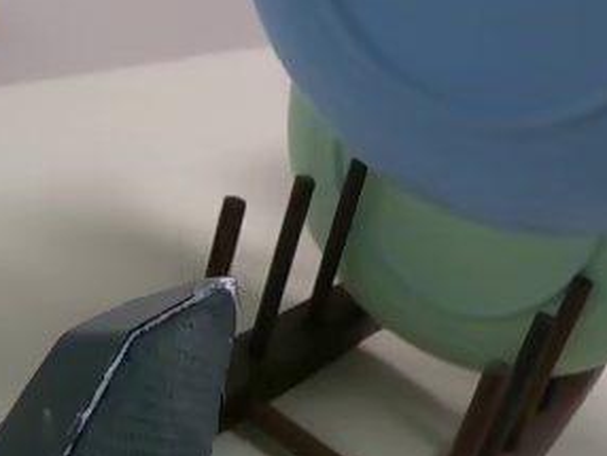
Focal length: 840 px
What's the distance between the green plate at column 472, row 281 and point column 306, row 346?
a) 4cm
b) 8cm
b
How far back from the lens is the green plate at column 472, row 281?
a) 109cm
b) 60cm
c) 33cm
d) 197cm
c
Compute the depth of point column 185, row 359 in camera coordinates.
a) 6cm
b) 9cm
b
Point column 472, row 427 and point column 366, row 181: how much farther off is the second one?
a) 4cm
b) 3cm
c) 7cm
c
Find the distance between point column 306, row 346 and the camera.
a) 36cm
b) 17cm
a
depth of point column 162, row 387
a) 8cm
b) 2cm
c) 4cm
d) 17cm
a
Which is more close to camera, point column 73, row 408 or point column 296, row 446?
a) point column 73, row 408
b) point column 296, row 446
a
